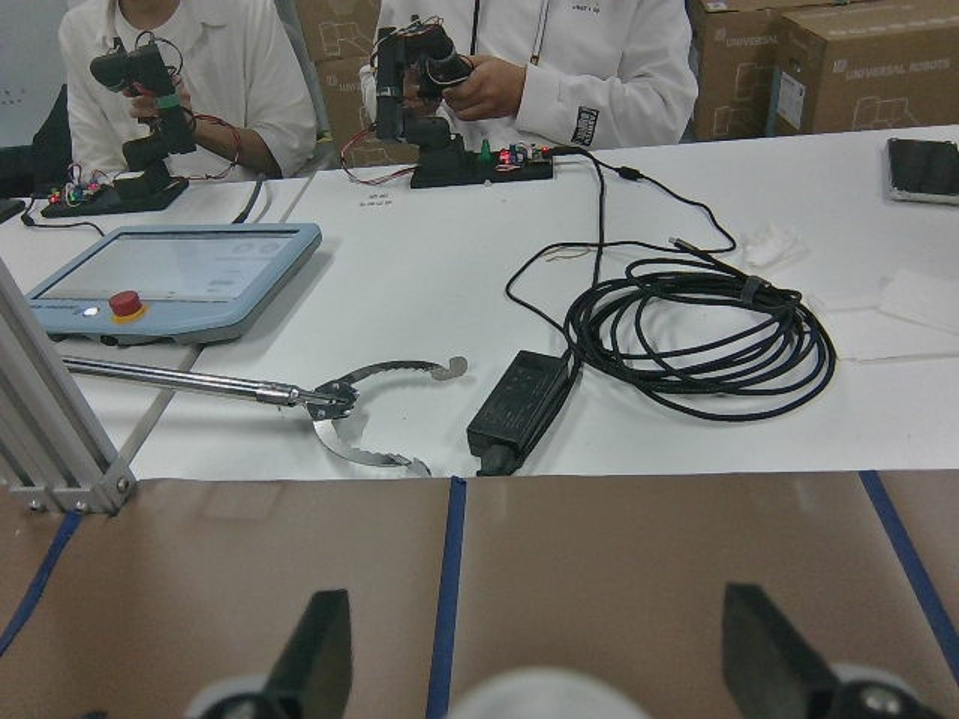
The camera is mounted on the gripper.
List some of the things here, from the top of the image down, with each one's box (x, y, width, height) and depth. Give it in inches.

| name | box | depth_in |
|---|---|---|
| black smartphone | [887, 138, 72, 66] | 32.5 |
| coiled black cable | [506, 147, 330, 275] | 23.4 |
| black smartphone | [0, 199, 25, 24] | 42.1 |
| black power adapter | [468, 351, 106, 125] | 22.3 |

